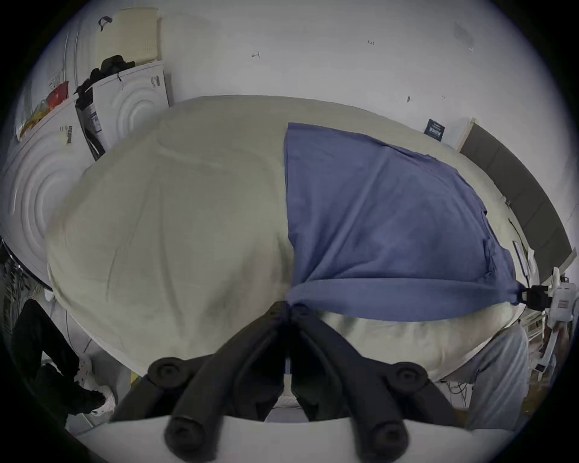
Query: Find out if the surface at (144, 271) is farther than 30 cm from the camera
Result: no
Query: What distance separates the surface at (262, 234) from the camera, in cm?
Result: Close to 19.4 cm.
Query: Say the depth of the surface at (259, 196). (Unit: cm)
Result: That's 22.9 cm.
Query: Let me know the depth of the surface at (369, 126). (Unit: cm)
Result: Its depth is about 53.3 cm.
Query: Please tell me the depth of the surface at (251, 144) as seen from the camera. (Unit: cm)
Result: Around 32.1 cm.
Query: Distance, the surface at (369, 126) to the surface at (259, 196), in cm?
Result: That's roughly 59.0 cm.
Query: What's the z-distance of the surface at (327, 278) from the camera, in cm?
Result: I'd estimate 16.3 cm.
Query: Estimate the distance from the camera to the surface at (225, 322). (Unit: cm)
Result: Estimated at 13.6 cm.
